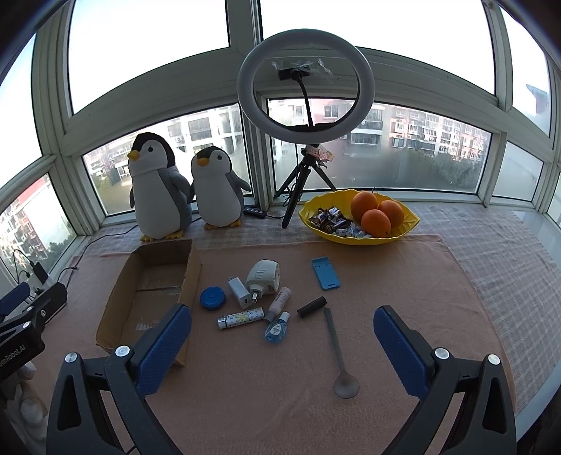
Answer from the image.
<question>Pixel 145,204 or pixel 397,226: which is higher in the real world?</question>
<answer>pixel 145,204</answer>
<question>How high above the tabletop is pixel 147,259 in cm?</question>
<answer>2.5 centimetres</answer>
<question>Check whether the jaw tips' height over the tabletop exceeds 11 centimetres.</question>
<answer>yes</answer>
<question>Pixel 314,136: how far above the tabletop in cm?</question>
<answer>22.6 centimetres</answer>
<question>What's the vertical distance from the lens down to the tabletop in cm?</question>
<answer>32.6 centimetres</answer>
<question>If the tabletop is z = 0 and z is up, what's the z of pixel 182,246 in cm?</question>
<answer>5.1 centimetres</answer>
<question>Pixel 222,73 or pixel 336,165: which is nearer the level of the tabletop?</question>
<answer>pixel 336,165</answer>
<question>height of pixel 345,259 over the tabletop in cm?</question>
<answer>0.0 centimetres</answer>
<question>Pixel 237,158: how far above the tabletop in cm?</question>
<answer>15.0 centimetres</answer>
